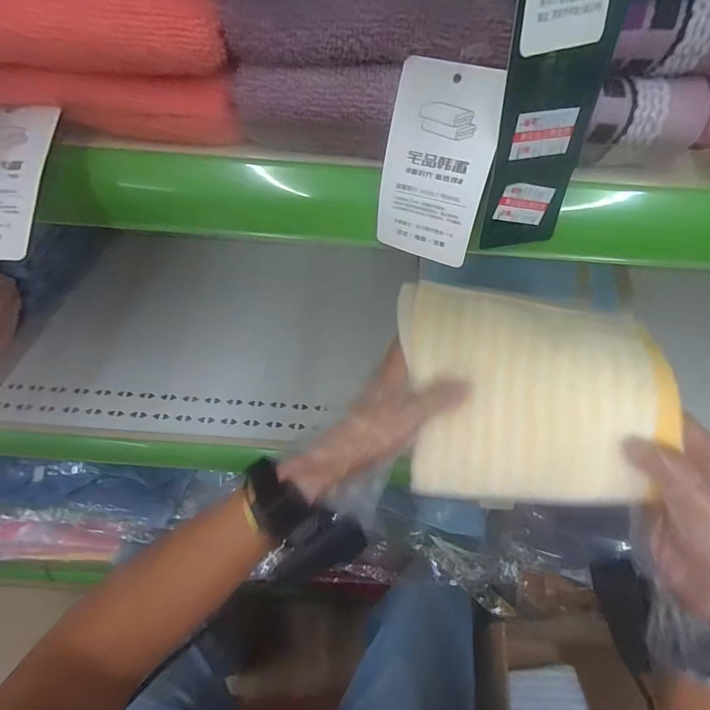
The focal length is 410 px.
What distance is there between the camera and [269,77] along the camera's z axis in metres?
0.151

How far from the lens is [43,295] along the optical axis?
1.740 ft

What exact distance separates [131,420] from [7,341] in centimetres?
18.8

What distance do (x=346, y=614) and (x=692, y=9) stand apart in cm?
109.2

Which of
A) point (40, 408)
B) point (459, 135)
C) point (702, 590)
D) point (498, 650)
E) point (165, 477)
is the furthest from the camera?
point (165, 477)

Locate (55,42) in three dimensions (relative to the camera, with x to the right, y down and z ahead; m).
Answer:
(-0.100, -0.104, 0.139)

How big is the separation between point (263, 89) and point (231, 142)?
0.113ft

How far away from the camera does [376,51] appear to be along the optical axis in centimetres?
14.2

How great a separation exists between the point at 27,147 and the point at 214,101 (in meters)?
0.072

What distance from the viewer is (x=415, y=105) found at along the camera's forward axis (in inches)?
5.88

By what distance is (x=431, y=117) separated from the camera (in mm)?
149

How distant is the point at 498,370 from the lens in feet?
1.004

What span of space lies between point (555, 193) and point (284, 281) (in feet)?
1.978

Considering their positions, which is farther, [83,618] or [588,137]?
[83,618]

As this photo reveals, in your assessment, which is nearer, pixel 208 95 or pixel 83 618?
pixel 208 95

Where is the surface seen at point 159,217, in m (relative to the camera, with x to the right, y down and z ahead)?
(-0.098, -0.069, 0.207)

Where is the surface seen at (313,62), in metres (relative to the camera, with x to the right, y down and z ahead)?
(-0.015, -0.104, 0.147)

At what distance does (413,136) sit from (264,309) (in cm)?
58.6

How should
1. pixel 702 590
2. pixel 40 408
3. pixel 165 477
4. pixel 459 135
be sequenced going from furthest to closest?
pixel 165 477 > pixel 40 408 > pixel 702 590 > pixel 459 135

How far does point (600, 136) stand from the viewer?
15.9 centimetres

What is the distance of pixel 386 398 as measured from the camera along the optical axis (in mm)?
292

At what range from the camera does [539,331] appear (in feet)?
1.001
